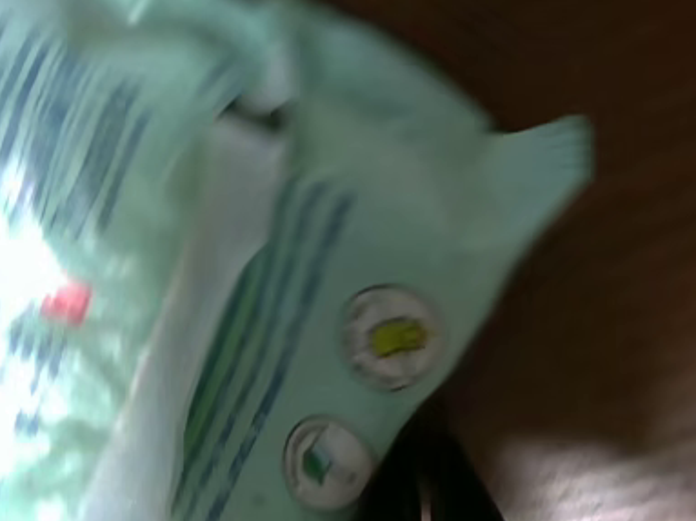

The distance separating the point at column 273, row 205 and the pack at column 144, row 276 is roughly 0.8 inches.
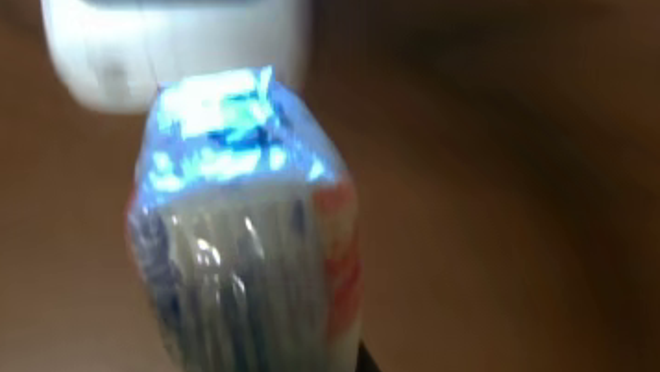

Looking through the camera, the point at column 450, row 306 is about 10.2 inches away.
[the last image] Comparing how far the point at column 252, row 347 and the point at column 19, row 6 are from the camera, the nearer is the point at column 252, row 347.
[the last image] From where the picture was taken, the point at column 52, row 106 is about 9.3 inches away.
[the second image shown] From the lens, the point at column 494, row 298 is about 10.3 inches away.
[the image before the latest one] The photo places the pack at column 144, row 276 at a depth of 3.4 inches.
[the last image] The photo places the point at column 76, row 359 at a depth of 9.1 inches.
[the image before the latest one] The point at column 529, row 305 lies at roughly 3.5 inches from the camera.
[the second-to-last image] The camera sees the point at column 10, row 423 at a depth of 3.8 inches.
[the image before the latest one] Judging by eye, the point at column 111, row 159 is 3.4 inches from the camera.
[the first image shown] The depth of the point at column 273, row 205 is 3.3 inches.
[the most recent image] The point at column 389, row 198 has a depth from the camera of 10.1 inches.
